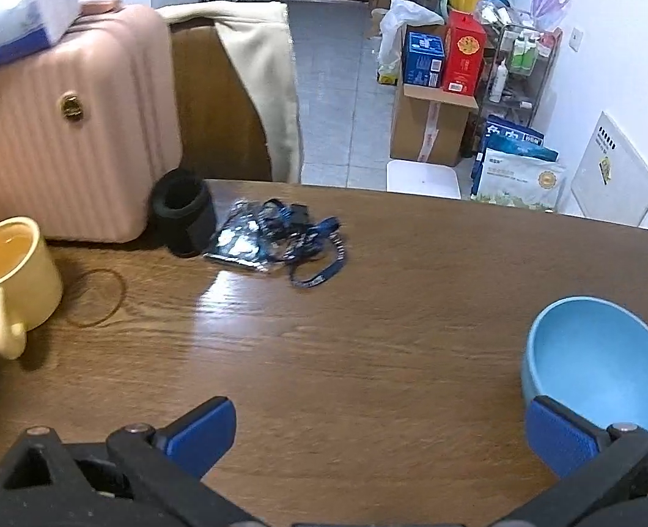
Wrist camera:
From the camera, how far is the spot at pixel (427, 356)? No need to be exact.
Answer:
40 cm
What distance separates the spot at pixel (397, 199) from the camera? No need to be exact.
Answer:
56 cm
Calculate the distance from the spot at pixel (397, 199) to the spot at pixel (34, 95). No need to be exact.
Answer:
43 cm
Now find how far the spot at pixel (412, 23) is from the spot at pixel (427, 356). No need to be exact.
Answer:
192 cm
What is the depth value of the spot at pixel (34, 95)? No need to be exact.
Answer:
34 cm
